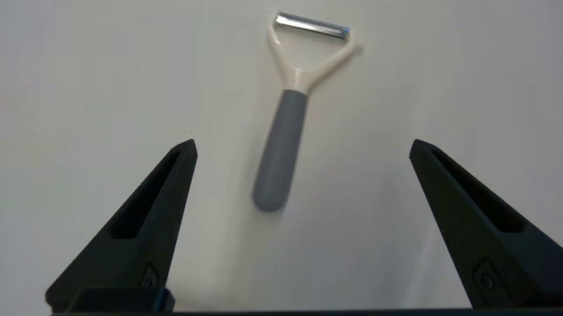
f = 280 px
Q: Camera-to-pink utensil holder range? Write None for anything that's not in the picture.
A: None
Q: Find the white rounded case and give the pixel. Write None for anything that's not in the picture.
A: None
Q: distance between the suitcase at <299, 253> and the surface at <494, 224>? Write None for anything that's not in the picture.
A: None
